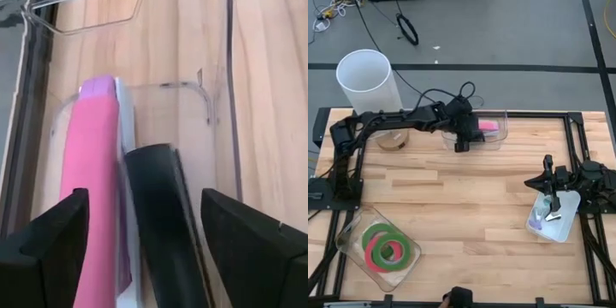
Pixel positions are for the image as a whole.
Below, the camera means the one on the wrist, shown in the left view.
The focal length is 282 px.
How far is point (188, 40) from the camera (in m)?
0.249
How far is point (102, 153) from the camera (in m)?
0.174
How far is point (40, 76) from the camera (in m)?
0.283
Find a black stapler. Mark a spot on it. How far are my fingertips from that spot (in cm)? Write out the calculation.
Where the fingertips would meet: pixel (148, 203), depth ≈ 11.0 cm
Black stapler: pixel (159, 212), depth ≈ 15.7 cm
Forward = object depth − fingertip depth = 15.7 − 11.0 = 4.7 cm
Right of the fingertips ≈ 1.1 cm
Down from the fingertips ≈ 1.3 cm
Total distance = √(forward² + right² + down²) = √(4.7² + 1.1² + 1.3²) = 5.0 cm
